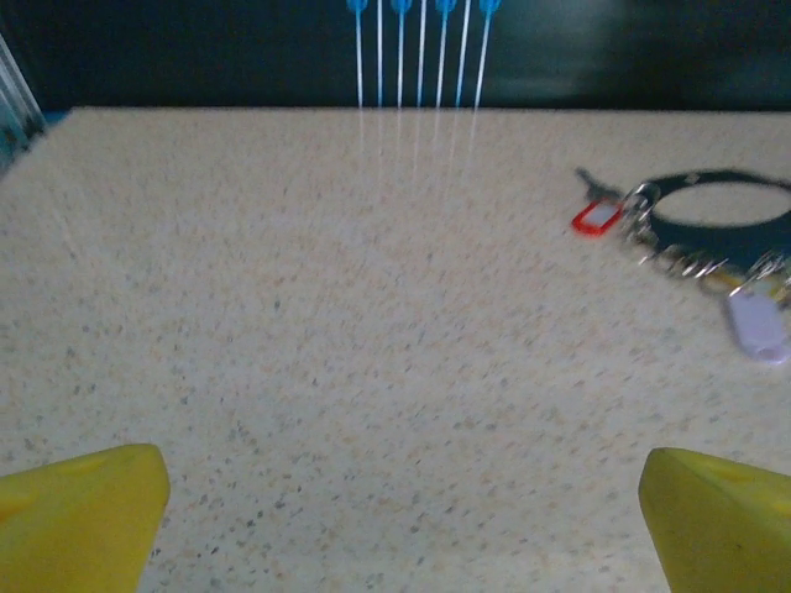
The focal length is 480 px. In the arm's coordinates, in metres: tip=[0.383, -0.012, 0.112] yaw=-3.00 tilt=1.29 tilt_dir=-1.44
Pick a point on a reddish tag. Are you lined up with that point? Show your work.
Reddish tag: pixel (595, 221)
Where the gripper would land if lowered vertically: below the picture
Offset right in the picture ≈ 0.132 m
Offset up in the picture ≈ 0.228 m
Picture right, in the arm's axes = (cos(yaw), sin(yaw)) = (cos(-3.00), sin(-3.00)) = (-0.990, -0.141)
Picture up, in the arm's axes = (-sin(yaw), cos(yaw)) = (0.141, -0.990)
Move = offset right × picture right + offset up × picture up = 0.132 × (-0.990, -0.141) + 0.228 × (0.141, -0.990) = (-0.099, -0.244) m
Target = tip + move = (0.383, -0.012) + (-0.099, -0.244) = (0.284, -0.256) m
Distance to move = √((-0.099)² + (-0.244)²) = 0.263 m
Lined up (within 0.02 m)? 0.263 ≥ 0.02, so no
